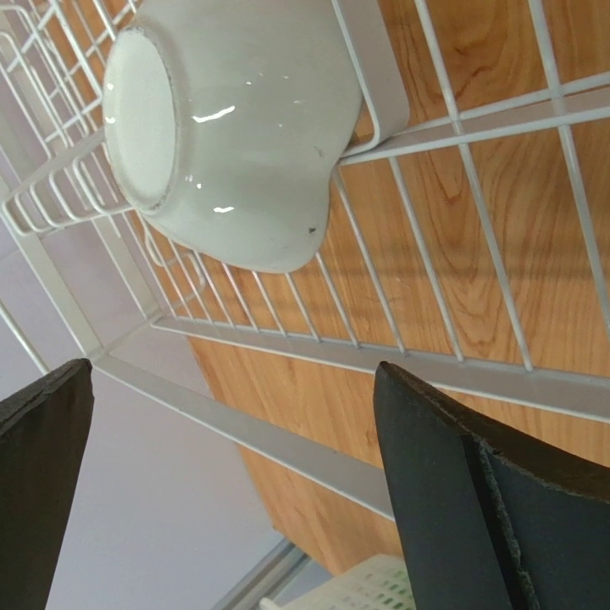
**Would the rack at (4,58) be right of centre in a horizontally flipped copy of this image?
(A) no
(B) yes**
(B) yes

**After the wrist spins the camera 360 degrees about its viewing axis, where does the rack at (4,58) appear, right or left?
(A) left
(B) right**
(A) left

